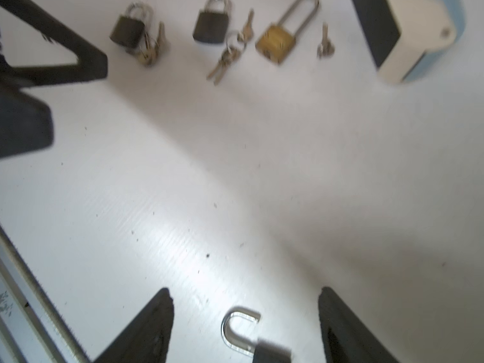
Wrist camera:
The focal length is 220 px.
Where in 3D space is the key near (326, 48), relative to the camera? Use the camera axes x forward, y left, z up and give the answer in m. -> (0.203, -0.076, 0.114)
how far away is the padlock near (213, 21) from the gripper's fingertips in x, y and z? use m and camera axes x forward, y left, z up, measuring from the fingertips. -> (0.127, 0.033, 0.200)
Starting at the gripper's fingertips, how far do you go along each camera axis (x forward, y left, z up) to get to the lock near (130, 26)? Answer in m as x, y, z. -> (0.147, 0.129, 0.208)
